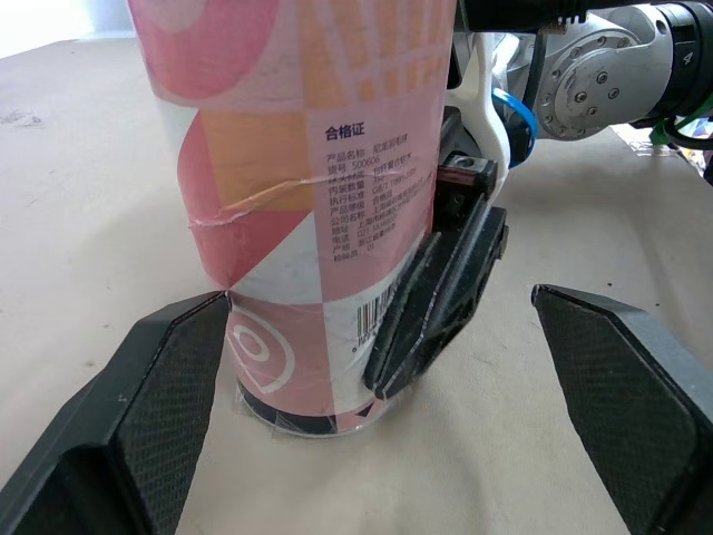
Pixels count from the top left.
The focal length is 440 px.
Tell me the distance from the viewpoint to the spot at pixel 163,513. -> 66 mm.
What's the straight distance from the spot at pixel 103,291 over to the spot at pixel 350,35? -> 185 mm.
What is the direct line distance between the spot at pixel 163,513 and the spot at pixel 241,114? -> 66 mm.
Not the pixel distance, the real one: how far is the spot at pixel 173,351 from the spot at pixel 175,443? -> 15 mm.
Depth estimate for the spot at pixel 173,351, please. -> 72 mm.
Camera-to-spot at pixel 350,35 range? -> 70 mm.
